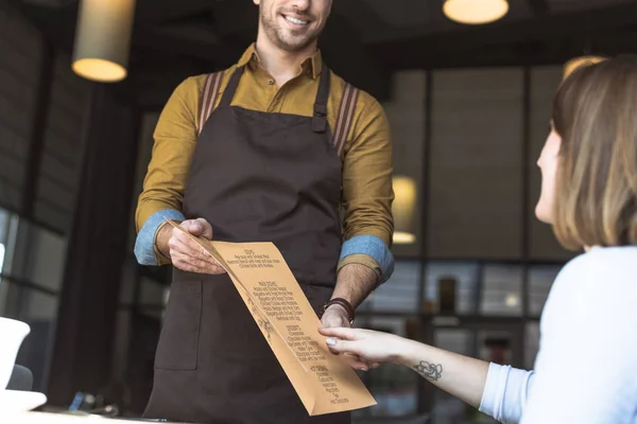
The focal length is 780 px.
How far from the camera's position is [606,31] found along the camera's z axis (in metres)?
6.48

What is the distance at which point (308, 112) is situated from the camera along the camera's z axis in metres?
1.66

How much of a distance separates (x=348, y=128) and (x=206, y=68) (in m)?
5.64

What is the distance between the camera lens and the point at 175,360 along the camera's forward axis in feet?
4.79

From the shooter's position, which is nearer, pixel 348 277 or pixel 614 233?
pixel 614 233

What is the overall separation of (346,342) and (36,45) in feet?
19.8

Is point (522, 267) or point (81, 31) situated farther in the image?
point (522, 267)

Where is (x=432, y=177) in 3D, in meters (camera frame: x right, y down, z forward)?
(1.24, -0.37, 8.45)

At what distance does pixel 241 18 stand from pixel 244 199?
490cm

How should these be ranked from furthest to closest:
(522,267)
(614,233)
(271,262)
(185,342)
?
(522,267), (185,342), (271,262), (614,233)

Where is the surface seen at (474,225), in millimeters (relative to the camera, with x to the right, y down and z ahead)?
(1695, 145, 8477)

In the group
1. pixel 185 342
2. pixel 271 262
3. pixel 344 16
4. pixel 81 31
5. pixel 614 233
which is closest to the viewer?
pixel 614 233

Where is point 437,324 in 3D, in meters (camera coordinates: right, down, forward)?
(1.24, 1.17, 8.07)

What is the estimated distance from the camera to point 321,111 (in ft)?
5.40

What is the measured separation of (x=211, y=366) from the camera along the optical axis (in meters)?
1.44

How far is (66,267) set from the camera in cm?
655

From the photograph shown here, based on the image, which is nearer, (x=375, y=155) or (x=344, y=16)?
(x=375, y=155)

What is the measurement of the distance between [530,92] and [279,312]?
7.65 m

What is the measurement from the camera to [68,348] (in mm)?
6445

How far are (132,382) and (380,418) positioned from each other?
4.45 meters

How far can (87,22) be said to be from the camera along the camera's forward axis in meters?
3.09

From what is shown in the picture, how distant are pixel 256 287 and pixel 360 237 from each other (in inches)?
19.4

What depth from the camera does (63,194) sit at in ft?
21.8
